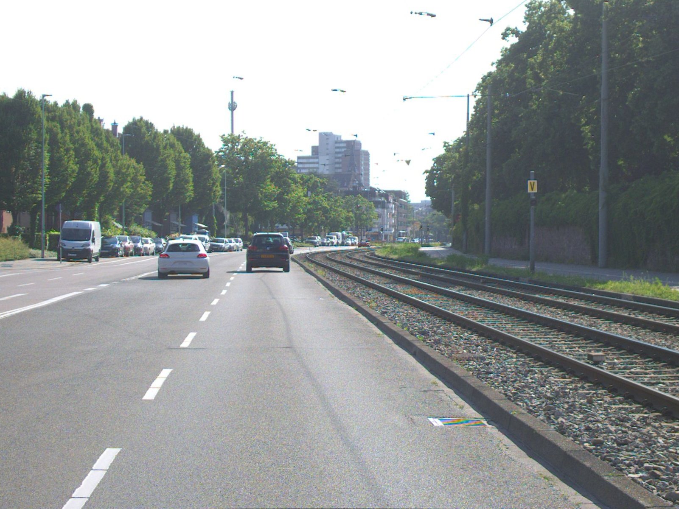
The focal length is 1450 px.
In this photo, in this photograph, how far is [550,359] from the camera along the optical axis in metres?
18.0

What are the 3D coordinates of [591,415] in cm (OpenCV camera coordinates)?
(209, 132, 1205)

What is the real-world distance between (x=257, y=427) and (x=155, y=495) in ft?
9.80

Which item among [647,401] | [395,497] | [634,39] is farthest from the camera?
[634,39]

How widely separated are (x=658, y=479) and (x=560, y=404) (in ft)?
13.2

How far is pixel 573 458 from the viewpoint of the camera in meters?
9.62

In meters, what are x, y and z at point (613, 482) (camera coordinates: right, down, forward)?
(1.61, 1.33, 8.56)

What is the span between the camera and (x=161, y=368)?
16.4 metres

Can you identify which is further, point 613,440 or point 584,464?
point 613,440

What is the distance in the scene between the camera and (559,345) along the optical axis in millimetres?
21022

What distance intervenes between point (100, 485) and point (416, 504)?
1972mm

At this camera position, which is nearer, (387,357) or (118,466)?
(118,466)

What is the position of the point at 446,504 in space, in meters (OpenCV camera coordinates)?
(0.62, 1.43, 8.38)

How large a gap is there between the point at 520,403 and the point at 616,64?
190 ft

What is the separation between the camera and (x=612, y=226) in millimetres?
59457

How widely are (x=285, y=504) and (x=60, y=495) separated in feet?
4.42

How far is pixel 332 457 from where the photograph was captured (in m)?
10.0

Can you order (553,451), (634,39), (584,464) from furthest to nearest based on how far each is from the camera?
(634,39) > (553,451) > (584,464)

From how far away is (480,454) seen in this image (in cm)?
1028

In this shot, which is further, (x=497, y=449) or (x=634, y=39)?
(x=634, y=39)

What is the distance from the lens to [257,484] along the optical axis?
891 centimetres

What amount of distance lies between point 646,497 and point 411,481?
168cm

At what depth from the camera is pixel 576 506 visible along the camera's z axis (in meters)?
8.32
